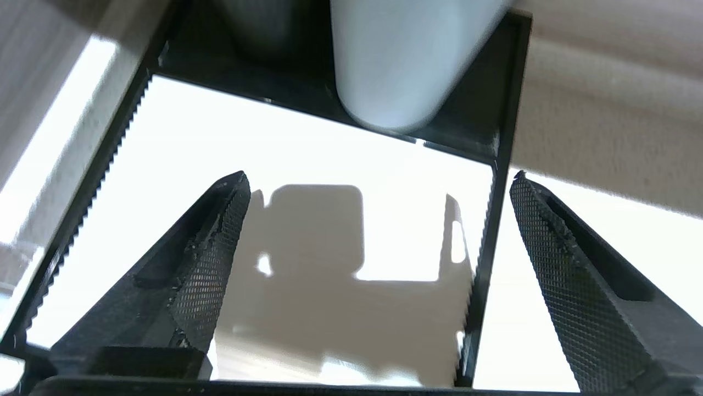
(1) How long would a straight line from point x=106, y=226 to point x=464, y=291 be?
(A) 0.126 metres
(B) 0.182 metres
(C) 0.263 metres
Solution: B
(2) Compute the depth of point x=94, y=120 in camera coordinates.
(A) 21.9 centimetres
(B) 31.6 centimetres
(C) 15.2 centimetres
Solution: A
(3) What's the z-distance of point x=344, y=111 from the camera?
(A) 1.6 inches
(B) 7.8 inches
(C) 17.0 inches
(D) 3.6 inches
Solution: B
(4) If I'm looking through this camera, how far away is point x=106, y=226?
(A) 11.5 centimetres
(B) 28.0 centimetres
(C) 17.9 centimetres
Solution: C
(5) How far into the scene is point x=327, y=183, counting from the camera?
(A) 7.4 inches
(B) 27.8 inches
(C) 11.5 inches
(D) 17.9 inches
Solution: A
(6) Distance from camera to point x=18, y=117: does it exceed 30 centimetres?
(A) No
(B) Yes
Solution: A
